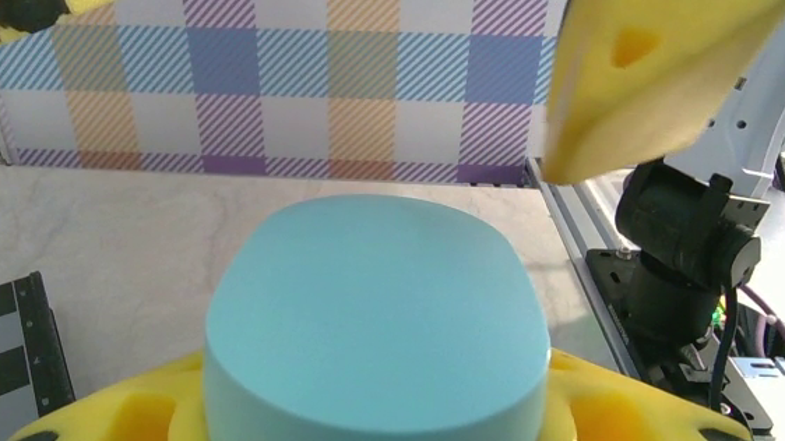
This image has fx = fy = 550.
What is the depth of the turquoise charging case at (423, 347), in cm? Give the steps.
Real size ≈ 3.5 cm
Edge pixels: (206, 347), (549, 347)
Size in the image = 549 − 206 = 343 px
Depth = focal length × real size / size in the image = 550 × 3.5 / 343 = 5.6 cm
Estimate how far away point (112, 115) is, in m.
0.738
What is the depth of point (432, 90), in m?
0.701
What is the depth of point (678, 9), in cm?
6.7
